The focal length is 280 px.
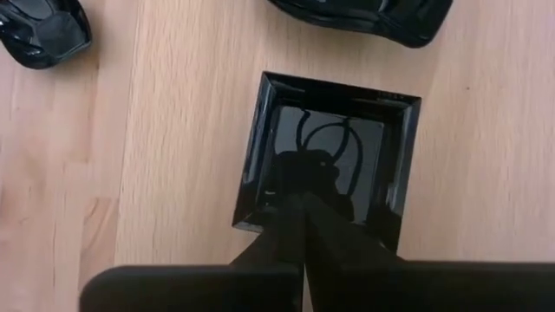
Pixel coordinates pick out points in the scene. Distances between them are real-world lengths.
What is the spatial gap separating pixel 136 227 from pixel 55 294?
243 millimetres

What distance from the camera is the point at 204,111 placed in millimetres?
125

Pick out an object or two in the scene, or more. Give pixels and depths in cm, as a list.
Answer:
- square plate (334, 156): 12.2 cm

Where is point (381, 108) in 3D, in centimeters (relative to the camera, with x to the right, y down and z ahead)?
(4.5, -2.1, 11.9)

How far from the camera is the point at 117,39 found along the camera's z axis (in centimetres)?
28.8

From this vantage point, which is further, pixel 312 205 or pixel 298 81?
pixel 298 81

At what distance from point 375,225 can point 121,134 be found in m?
0.263

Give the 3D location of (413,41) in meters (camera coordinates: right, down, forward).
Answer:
(0.050, -0.043, 0.102)

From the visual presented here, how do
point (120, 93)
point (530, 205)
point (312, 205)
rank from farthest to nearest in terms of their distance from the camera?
point (120, 93) → point (530, 205) → point (312, 205)

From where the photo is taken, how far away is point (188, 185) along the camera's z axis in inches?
4.84

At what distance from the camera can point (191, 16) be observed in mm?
129

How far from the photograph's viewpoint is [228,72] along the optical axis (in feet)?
0.414

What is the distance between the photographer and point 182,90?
0.415 ft

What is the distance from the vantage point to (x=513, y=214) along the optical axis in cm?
11.6

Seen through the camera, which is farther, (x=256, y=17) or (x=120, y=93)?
(x=120, y=93)

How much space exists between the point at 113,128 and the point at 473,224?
0.305 metres

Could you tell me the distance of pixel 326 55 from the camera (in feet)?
0.410
